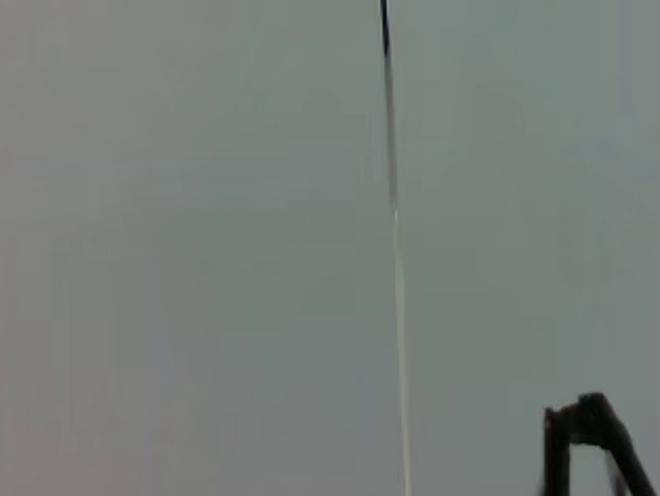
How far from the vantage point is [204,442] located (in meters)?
0.669

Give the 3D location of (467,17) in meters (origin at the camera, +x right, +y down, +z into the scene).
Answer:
(0.081, -0.136, 0.741)

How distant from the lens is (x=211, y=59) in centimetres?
71.5

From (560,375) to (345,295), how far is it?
128mm

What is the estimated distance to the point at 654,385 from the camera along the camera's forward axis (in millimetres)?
711

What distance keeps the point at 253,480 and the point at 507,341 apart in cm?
15.7

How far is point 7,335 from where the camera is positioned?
669 millimetres

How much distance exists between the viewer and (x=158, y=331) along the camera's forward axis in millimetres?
679

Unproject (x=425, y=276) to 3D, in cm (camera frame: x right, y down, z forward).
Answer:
(5.3, 1.6, 70.3)

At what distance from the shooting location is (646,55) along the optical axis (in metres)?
0.752

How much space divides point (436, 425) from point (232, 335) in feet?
0.391

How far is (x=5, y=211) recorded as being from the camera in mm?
683

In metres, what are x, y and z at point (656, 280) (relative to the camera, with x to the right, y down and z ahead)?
(0.189, 0.019, 0.725)

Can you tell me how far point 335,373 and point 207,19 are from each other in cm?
21.1

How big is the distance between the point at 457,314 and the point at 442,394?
0.149 feet

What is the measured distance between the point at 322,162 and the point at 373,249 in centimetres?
5.6

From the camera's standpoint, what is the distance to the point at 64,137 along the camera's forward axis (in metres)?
0.696

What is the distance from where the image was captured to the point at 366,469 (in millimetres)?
674
